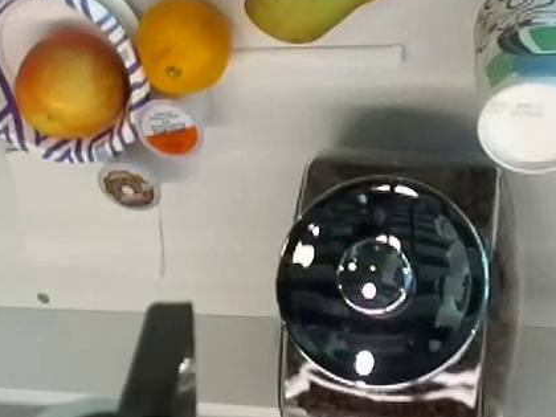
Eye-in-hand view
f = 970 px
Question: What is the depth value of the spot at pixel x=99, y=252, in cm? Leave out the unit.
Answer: 86.1

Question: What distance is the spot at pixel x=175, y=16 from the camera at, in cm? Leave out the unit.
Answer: 64.8

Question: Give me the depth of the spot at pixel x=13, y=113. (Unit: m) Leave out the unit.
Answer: 0.755

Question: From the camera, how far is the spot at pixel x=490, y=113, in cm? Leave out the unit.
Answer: 54.2

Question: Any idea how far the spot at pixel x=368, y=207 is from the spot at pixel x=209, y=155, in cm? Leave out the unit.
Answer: 19.7

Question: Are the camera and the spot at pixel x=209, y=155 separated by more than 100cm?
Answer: no

